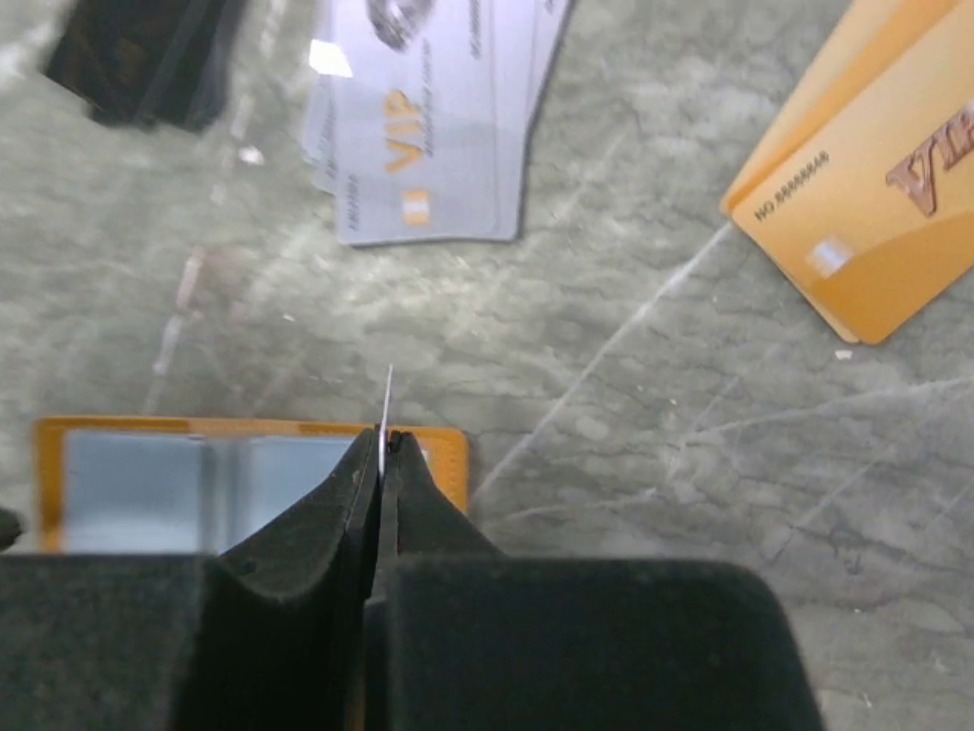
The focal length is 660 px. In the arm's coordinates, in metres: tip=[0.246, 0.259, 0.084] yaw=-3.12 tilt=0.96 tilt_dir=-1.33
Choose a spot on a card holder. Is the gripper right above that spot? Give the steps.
Card holder: at (155, 486)
Going straight down, the gripper lands at: (458, 431)
Error right in the picture ≈ -0.104 m
Error up in the picture ≈ -0.021 m
Picture right, in the arm's axes = (cos(yaw), sin(yaw)) = (cos(-3.12), sin(-3.12)) = (-1.000, -0.022)
Picture up, in the arm's axes = (-sin(yaw), cos(yaw)) = (0.022, -1.000)
Move = error right · picture right + error up · picture up = -0.104 · (-1.000, -0.022) + (-0.021) · (0.022, -1.000) = (0.104, 0.023) m
Target = tip + move = (0.246, 0.259) + (0.104, 0.023) = (0.350, 0.282) m
Distance to move = √(0.104² + 0.023²) = 0.107 m
Lined up (within 0.02 m)? 0.107 ≥ 0.02, so no
